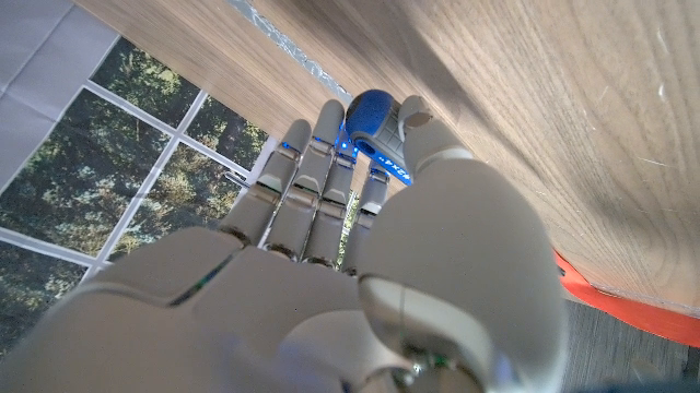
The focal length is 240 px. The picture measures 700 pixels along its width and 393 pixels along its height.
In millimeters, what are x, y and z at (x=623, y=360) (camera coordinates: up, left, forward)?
(-723, -1351, 1220)

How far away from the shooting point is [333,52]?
0.199 meters

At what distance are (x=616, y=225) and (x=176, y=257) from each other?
1.174 ft

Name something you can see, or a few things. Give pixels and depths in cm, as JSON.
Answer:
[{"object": "blue screwdriver handle", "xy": [368, 123], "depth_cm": 12.4}]

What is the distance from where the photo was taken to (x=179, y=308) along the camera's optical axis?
53 millimetres

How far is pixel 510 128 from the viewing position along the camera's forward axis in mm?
190

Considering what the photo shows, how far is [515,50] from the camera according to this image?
13.7cm

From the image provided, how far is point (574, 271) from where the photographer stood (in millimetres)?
402

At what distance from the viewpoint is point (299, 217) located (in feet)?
0.389

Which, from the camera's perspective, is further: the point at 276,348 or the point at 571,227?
the point at 571,227

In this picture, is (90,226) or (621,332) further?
(621,332)

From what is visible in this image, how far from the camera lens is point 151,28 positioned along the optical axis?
0.293 meters

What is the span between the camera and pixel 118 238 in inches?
13.69

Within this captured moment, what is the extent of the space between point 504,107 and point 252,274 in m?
0.192

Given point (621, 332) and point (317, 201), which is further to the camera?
point (621, 332)

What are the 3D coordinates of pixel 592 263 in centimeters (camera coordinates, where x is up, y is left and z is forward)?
(-7.8, -34.2, 35.0)

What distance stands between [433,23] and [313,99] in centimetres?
16.3

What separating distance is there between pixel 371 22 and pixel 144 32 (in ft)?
1.067
